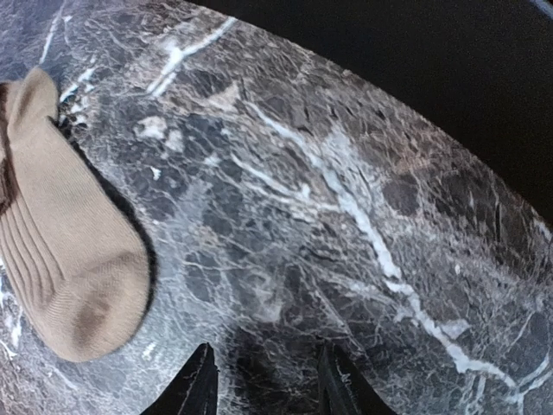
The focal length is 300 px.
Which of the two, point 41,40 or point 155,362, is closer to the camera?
point 155,362

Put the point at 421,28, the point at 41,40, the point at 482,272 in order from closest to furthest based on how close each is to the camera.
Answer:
the point at 421,28, the point at 482,272, the point at 41,40

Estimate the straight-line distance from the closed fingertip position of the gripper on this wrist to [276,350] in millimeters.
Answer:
8

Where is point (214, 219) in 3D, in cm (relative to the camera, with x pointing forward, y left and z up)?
(11.3, 2.1, -0.4)

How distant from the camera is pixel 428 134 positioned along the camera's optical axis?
11.3 centimetres

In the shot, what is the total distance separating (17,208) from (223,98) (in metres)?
0.124

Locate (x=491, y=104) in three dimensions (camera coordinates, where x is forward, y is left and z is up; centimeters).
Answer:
(8.0, -7.9, 3.7)

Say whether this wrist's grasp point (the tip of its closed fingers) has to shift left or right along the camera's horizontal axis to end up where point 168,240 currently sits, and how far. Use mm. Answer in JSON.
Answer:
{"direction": "left", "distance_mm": 40}

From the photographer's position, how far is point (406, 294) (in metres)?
0.102

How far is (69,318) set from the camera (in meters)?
0.102

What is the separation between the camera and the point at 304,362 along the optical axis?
3.93 inches

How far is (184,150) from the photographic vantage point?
0.120 metres

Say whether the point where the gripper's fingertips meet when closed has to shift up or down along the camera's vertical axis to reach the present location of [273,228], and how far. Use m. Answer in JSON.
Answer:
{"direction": "up", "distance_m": 0.044}

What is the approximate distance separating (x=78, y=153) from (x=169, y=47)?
0.235 feet

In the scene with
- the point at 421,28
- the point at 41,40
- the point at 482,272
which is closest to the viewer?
the point at 421,28

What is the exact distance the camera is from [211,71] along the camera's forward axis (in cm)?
12.8

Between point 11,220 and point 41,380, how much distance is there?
0.087 meters

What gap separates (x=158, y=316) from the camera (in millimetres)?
107

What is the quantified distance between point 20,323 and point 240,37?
189mm

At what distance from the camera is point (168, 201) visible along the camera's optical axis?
116 mm

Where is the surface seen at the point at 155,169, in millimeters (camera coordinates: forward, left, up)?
(120, 48, 16)

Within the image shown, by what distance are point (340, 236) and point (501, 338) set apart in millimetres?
89

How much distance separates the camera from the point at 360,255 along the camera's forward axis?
106 millimetres

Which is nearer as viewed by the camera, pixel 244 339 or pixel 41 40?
pixel 244 339

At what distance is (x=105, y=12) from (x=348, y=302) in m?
0.220

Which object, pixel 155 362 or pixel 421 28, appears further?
pixel 155 362

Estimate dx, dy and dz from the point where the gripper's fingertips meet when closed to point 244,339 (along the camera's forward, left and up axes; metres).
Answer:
(0.010, 0.009, 0.003)
